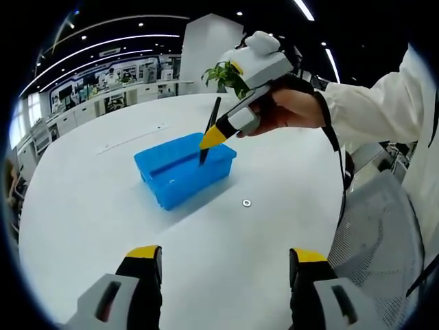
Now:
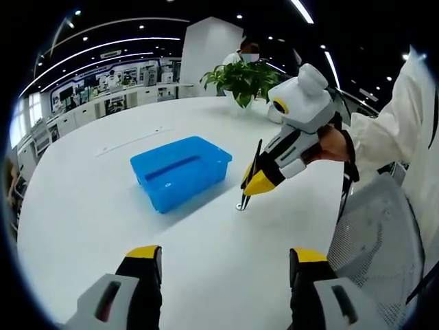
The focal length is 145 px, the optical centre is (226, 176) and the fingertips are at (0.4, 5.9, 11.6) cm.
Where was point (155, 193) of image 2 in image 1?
[160, 190]
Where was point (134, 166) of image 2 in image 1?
[139, 162]
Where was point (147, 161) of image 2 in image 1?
[152, 158]
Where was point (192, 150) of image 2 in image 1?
[196, 147]
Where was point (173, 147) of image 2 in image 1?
[177, 143]
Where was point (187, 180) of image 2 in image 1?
[192, 176]
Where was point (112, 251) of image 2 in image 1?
[114, 251]
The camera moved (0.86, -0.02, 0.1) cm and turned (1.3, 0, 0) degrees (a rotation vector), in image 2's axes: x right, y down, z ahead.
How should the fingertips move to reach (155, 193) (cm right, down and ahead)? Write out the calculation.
Match in image 1: (160, 190)
Lens distortion: small
Without the rotation = (160, 190) rotated by (-1.3, 0, 0) degrees = (160, 193)
Disparity in x = 160 - 155 = 5 px, too small to triangulate
Depth ~ 18.4 cm
Right of the camera ~ -9.9 cm
Down from the camera ~ 2.4 cm
Offset = (right, down, depth) - fingertips = (-9.9, 2.4, 18.4) - (0.4, 5.9, 11.6) = (-10.3, -3.5, 6.8) cm
Between the fingers? no
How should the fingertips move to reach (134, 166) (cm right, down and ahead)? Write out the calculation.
Match in image 1: (139, 162)
Lens distortion: too large to triangulate
Depth ~ 22.6 cm
Right of the camera ~ -16.6 cm
Down from the camera ~ -1.8 cm
Offset = (right, down, depth) - fingertips = (-16.6, -1.8, 22.6) - (0.4, 5.9, 11.6) = (-17.0, -7.7, 11.0) cm
Between the fingers? no
